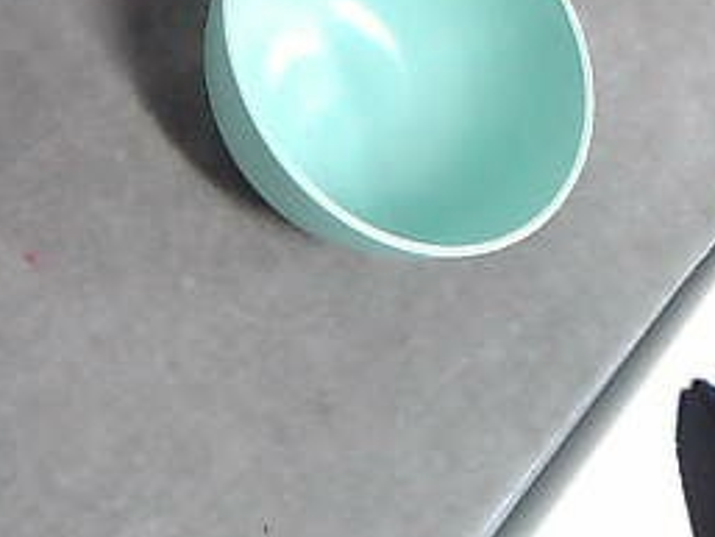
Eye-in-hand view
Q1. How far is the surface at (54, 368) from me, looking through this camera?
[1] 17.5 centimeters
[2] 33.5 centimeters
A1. [2] 33.5 centimeters

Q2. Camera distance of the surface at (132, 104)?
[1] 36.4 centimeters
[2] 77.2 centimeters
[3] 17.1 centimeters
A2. [1] 36.4 centimeters

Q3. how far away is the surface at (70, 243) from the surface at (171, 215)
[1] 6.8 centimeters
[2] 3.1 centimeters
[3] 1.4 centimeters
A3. [2] 3.1 centimeters

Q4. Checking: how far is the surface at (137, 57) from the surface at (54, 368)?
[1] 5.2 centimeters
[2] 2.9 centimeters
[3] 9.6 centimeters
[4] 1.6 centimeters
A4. [3] 9.6 centimeters

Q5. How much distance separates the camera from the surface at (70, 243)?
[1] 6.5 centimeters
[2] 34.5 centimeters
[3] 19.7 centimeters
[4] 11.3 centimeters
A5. [2] 34.5 centimeters

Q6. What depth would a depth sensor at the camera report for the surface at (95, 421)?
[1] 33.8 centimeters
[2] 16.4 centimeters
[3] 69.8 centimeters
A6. [1] 33.8 centimeters

